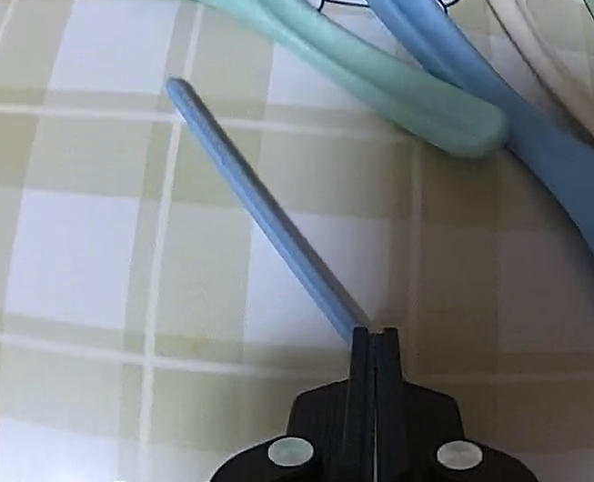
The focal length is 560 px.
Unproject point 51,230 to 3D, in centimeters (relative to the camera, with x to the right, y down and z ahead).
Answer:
(-6.6, -0.2, 14.0)

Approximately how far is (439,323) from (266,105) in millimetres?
74

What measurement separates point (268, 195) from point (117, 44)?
2.57 inches

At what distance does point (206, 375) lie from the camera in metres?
0.135

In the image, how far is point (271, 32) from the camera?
0.496ft

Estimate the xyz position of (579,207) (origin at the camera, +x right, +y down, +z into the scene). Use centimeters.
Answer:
(7.5, -0.8, 13.5)

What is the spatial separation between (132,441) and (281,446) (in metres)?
0.064

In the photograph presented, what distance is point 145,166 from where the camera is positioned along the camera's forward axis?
0.145 m

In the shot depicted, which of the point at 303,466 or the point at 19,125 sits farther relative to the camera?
the point at 19,125

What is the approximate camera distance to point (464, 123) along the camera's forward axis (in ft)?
0.462

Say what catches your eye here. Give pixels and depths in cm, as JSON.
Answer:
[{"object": "tablecloth", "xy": [13, 159], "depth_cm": 14.4}]

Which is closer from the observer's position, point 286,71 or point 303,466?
point 303,466

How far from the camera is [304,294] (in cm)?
14.0

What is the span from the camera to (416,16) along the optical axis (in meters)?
0.147

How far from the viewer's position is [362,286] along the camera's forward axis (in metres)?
0.141

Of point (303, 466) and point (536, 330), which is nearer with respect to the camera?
point (303, 466)

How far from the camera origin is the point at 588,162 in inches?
5.34

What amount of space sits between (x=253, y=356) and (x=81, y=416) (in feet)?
0.157
